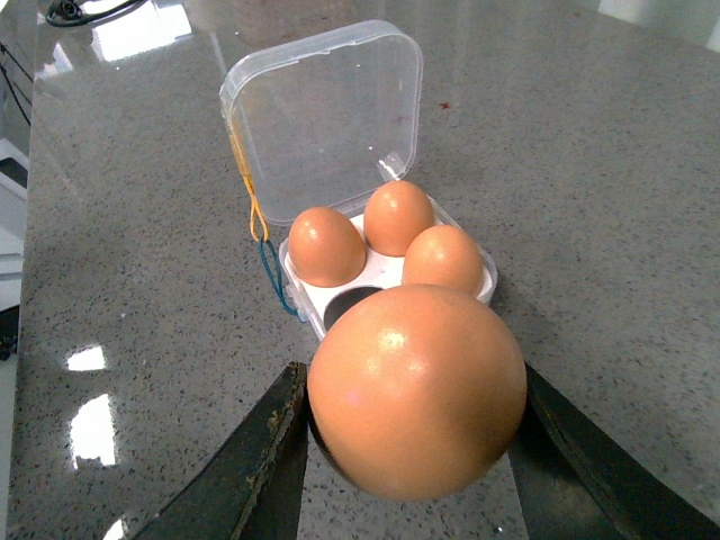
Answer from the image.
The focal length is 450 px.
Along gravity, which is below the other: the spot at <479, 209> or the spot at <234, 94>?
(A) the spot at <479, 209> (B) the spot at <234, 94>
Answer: A
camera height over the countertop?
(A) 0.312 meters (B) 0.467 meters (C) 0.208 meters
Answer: C
